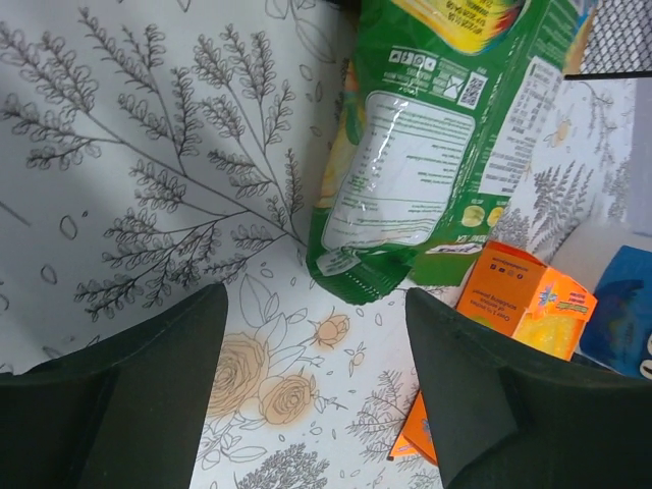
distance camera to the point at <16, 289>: 11.4cm.
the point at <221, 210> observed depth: 14.3cm.
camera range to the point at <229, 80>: 13.1cm.
